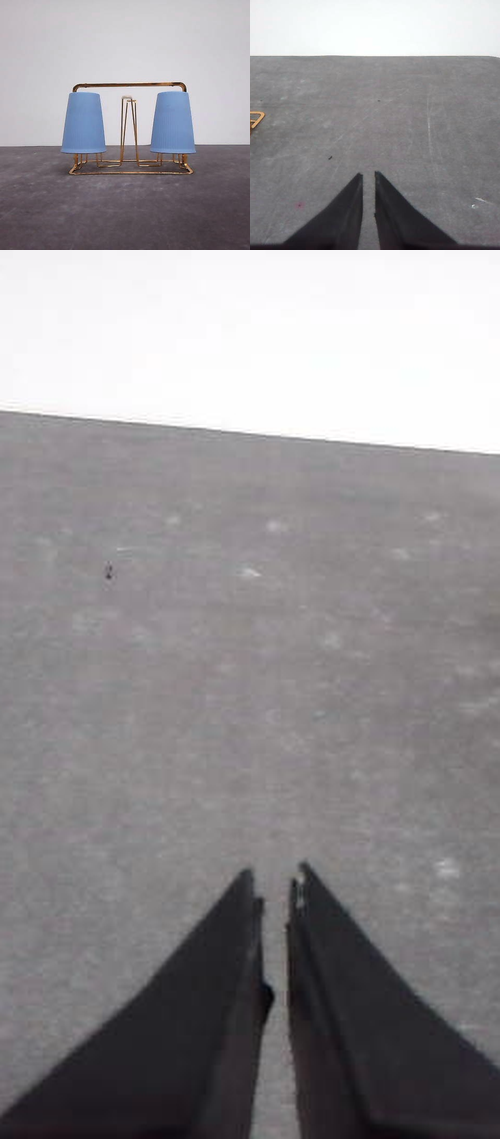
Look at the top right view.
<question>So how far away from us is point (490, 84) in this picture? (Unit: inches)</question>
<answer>approx. 20.7in</answer>
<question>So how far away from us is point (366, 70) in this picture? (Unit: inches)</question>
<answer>approx. 23.1in</answer>
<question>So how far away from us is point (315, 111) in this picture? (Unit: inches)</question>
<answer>approx. 16.1in</answer>
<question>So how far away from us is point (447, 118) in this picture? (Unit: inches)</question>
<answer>approx. 15.8in</answer>
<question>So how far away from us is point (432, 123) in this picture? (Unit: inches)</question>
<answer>approx. 15.2in</answer>
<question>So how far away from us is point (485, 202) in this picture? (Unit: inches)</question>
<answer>approx. 10.1in</answer>
